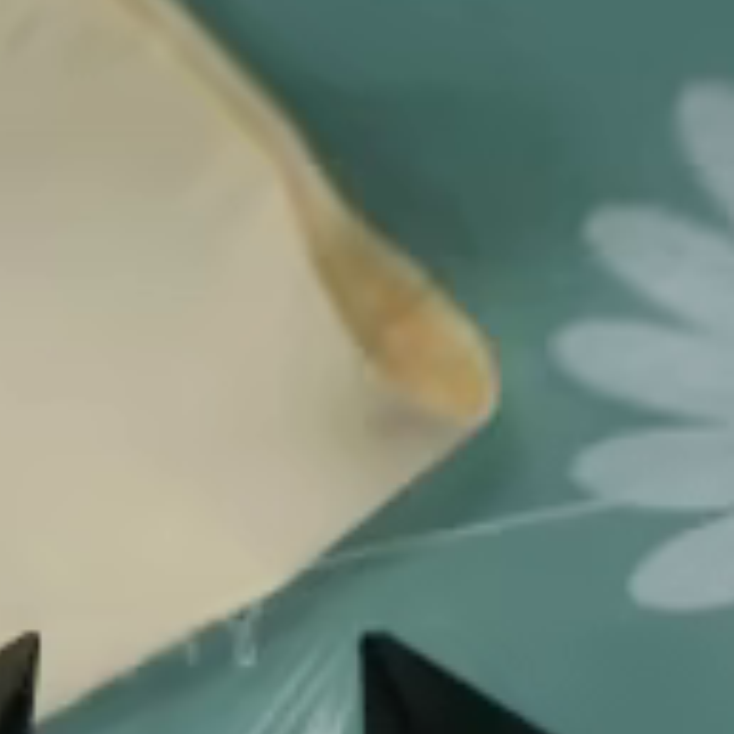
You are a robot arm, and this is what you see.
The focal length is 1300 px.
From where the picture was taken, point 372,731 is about 19.0 cm away.
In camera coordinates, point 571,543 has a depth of 23.6 cm.
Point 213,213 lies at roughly 23.5 cm from the camera.
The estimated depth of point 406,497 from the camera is 24.3 cm.
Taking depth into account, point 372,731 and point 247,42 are 11.5 cm apart.
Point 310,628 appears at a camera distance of 26.1 cm.
